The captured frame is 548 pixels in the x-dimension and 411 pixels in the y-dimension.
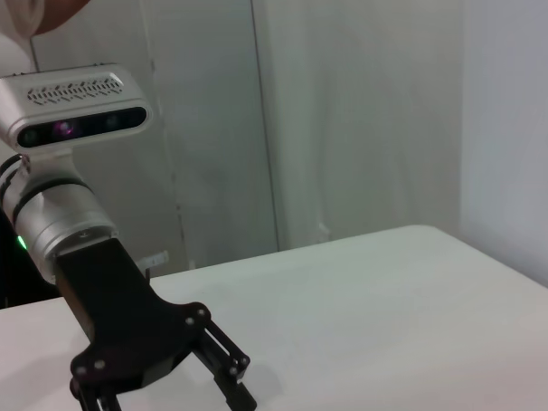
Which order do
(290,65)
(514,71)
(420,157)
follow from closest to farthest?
(514,71) < (420,157) < (290,65)

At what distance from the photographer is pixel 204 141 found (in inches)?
75.35

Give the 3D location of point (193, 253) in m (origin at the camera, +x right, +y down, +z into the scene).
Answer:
(-0.298, 0.178, 2.018)

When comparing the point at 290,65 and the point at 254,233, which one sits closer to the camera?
the point at 290,65

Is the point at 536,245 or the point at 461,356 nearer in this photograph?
the point at 461,356

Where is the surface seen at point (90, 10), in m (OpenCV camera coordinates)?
(-0.563, -0.600, 1.712)

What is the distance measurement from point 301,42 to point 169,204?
0.77 meters

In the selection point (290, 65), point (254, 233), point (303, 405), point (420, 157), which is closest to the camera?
point (303, 405)

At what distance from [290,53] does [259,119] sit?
41.4cm

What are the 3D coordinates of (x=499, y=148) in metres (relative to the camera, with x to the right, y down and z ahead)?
(0.279, -0.071, 0.678)

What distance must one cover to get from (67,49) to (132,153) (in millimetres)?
372

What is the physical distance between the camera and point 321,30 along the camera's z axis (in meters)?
1.34

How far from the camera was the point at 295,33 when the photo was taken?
4.957ft

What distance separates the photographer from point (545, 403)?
1.374 feet

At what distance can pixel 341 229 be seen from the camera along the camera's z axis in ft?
4.73

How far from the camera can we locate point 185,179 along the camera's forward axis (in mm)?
1931

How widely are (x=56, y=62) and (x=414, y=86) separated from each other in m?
1.20

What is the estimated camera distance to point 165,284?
672 millimetres

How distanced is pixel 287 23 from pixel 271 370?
126.1cm

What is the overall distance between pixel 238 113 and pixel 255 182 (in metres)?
0.26

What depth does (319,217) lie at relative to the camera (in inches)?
62.22

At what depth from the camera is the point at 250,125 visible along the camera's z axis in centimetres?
194.2

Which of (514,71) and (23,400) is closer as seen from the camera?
(23,400)
